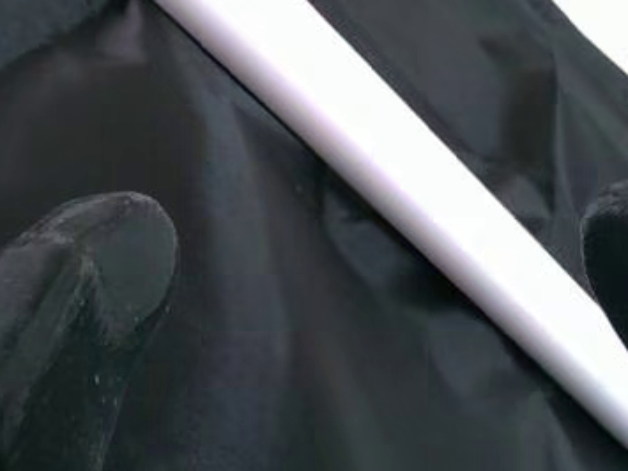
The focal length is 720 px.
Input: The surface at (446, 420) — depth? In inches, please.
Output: About 8 inches
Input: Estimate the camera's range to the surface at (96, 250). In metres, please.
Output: About 0.08 metres
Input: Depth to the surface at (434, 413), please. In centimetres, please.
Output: About 20 centimetres
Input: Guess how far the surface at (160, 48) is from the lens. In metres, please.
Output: About 0.21 metres
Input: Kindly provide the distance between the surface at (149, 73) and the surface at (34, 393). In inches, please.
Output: About 6 inches
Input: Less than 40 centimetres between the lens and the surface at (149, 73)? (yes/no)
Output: Yes
